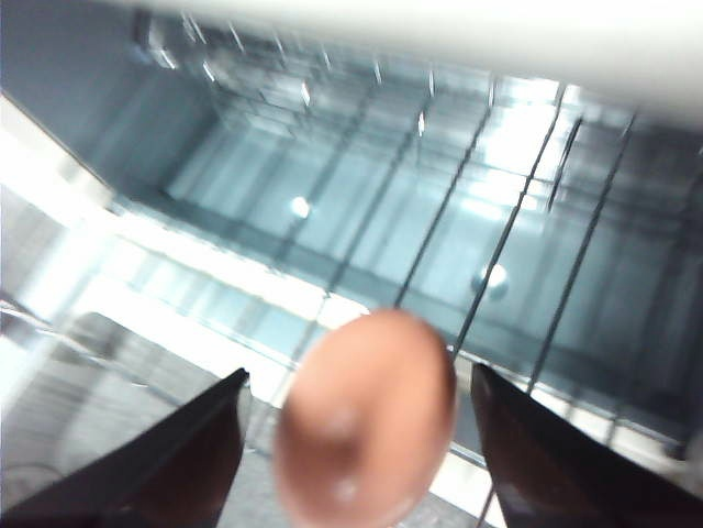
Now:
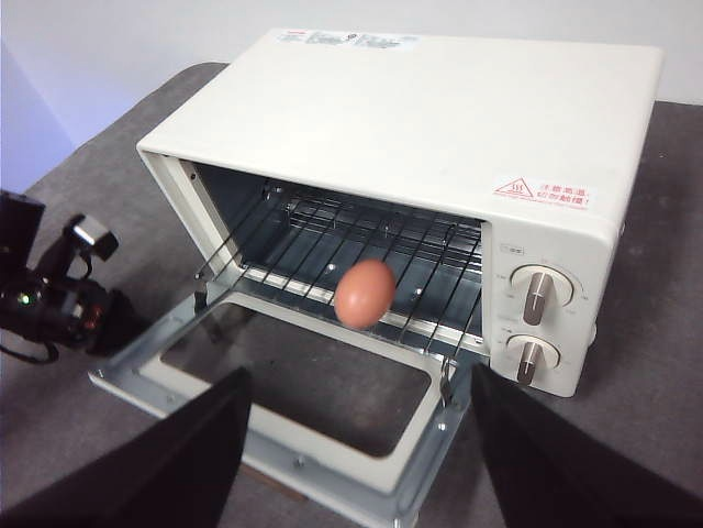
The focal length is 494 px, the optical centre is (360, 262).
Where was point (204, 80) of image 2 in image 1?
out of view
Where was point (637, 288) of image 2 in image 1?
out of view
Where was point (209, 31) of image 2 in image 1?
out of view
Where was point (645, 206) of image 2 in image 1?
out of view
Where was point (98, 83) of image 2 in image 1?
out of view
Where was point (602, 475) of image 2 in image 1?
on the gripper
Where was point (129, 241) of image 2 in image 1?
out of view
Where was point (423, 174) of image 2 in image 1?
out of view
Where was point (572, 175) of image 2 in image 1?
out of view
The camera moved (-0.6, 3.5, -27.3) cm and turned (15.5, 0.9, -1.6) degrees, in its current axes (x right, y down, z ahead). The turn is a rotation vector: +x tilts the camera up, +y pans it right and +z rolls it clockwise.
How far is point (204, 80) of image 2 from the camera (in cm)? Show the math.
Same point in image 1: out of view, so can't triangulate
Depth by eye ≈ 93.5 cm
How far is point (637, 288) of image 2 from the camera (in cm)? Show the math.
Same point in image 1: out of view, so can't triangulate
Depth by eye ≈ 46.7 cm
